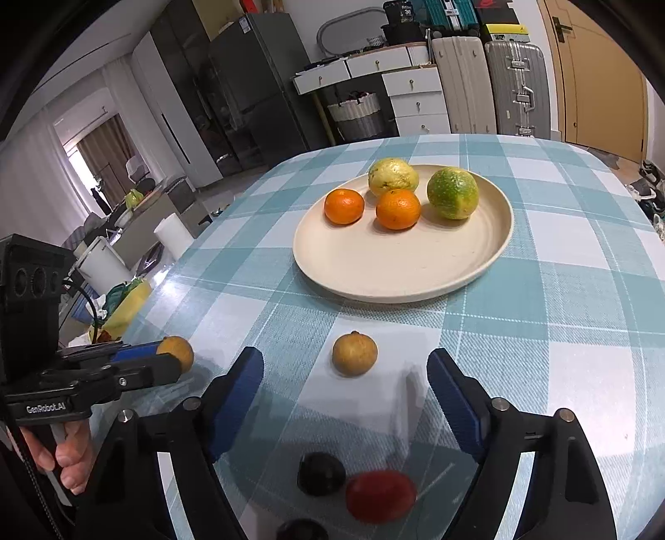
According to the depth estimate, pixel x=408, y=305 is 176 millimetres from the camera.
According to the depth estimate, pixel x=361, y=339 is 144 millimetres from the camera.
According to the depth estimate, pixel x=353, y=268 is 213 millimetres from the camera.
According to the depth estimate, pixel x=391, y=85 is 1165 millimetres from the camera.
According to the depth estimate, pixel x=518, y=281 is 156 millimetres from the camera.
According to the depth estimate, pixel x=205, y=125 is 1956 millimetres from the camera.
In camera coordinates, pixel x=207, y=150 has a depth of 2228 millimetres.
